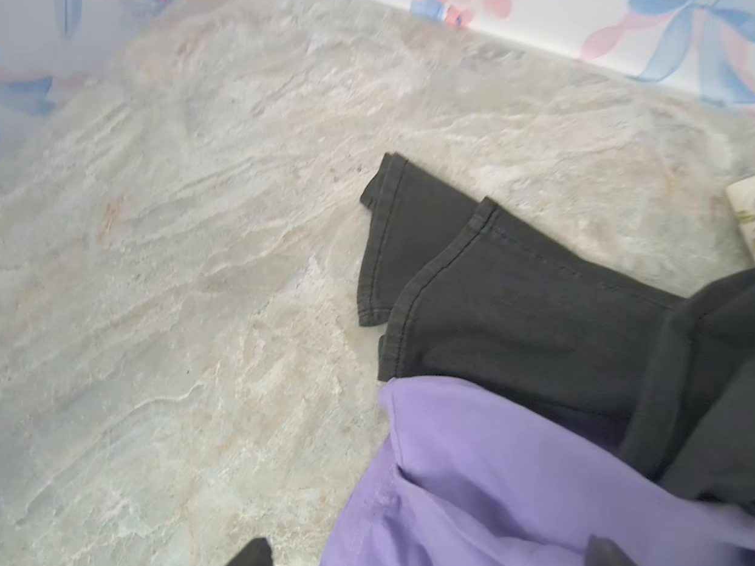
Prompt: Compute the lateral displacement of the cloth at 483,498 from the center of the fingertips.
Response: 0.034 m to the right, approximately.

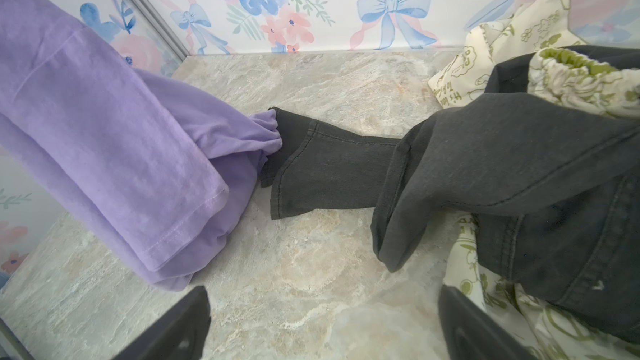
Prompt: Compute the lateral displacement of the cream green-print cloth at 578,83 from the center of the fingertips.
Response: 0.210 m to the right, approximately.

